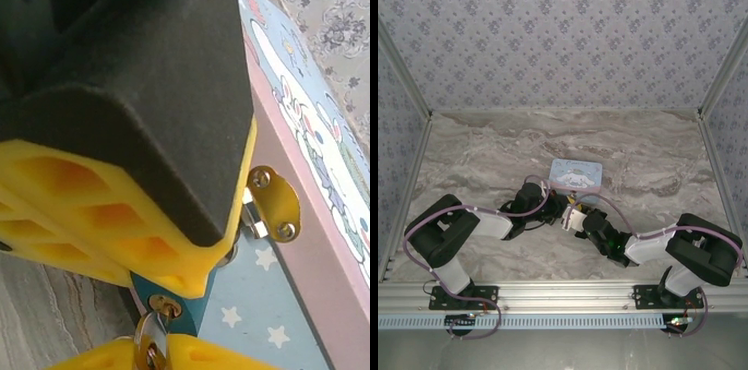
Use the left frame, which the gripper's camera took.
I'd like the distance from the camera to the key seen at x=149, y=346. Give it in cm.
9.3 centimetres.

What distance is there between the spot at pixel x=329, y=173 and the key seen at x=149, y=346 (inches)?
3.7 inches.

